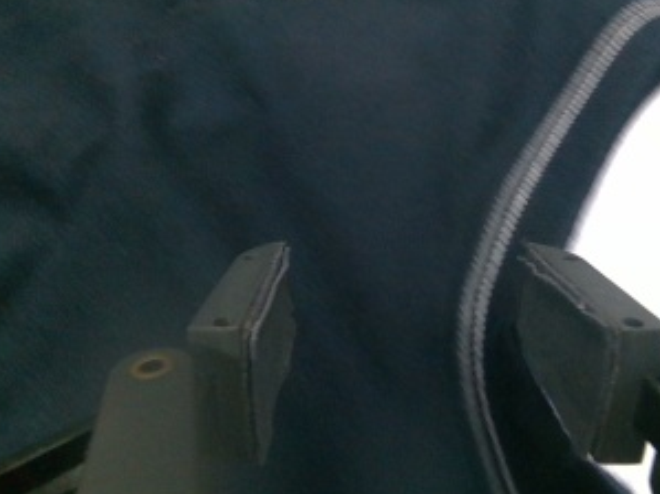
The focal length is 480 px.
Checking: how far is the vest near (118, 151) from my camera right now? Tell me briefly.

17.9 centimetres from the camera.

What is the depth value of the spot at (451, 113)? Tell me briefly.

Roughly 17.5 centimetres from the viewpoint.

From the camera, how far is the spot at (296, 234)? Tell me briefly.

17.0 centimetres.

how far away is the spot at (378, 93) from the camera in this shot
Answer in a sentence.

It's about 18.3 centimetres away.

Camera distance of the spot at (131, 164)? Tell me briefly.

Around 17.7 centimetres.

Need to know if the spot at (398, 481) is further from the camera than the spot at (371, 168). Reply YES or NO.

NO.

